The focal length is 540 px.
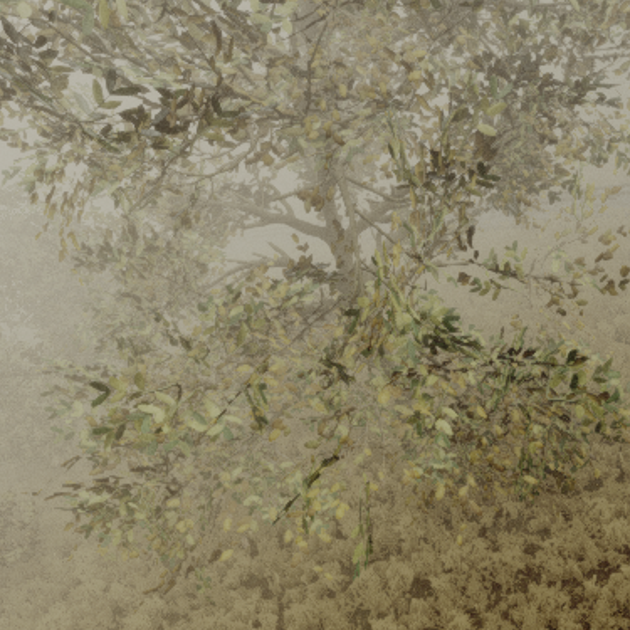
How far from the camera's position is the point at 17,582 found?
1242cm

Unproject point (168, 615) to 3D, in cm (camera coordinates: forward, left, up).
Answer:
(1041, 262, -561)

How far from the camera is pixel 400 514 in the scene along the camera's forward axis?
400 inches

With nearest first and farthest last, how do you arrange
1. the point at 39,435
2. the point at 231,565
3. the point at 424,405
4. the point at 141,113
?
the point at 141,113, the point at 424,405, the point at 231,565, the point at 39,435

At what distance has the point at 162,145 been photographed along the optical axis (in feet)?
15.2

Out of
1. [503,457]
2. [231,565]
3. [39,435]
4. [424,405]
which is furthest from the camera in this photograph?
[39,435]

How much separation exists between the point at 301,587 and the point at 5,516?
25.5 ft

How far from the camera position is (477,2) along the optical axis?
501 cm

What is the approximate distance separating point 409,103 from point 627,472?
8.02 m

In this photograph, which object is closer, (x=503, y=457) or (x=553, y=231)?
(x=503, y=457)

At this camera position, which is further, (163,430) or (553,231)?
(553,231)

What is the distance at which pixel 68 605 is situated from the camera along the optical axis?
37.1ft

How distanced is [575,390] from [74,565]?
11.6 m

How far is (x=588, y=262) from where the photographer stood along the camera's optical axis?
1914cm

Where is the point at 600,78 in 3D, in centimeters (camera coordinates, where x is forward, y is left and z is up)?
(576, -327, 270)

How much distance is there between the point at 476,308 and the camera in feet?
58.6

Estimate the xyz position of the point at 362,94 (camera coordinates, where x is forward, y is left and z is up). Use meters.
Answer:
(4.63, -0.44, 1.87)

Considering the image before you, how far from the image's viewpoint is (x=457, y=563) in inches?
350

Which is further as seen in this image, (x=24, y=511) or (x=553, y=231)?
(x=553, y=231)

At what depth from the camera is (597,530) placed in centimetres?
834

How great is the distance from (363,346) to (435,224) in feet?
5.75

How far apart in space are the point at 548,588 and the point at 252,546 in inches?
238

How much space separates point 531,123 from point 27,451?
49.4 ft
